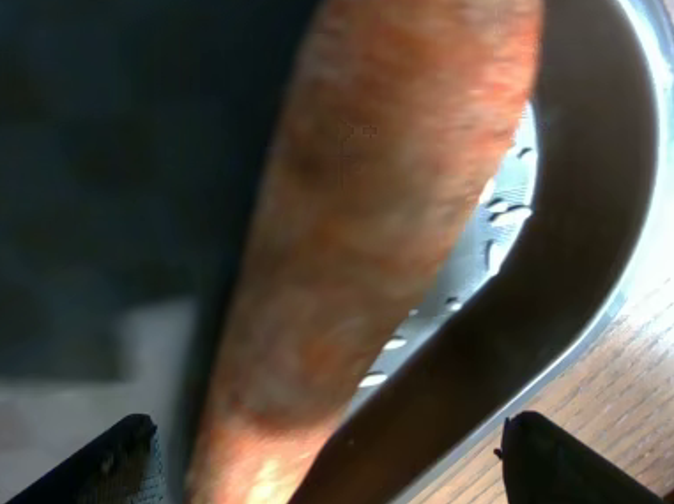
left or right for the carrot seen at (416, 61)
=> right
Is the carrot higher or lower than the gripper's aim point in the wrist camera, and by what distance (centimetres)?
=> 6.3 centimetres up
